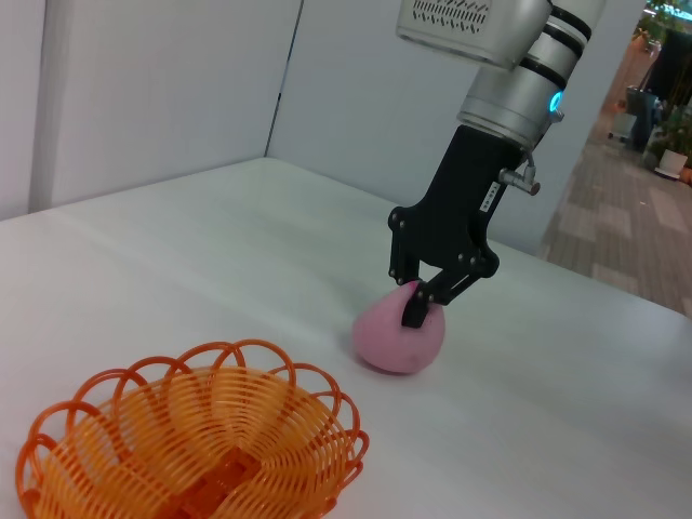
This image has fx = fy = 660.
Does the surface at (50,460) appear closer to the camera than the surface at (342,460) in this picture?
yep

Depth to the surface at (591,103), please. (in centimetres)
about 76.8 cm

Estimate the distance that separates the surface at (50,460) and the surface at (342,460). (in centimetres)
about 13.1 cm

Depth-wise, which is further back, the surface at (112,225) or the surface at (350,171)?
the surface at (350,171)

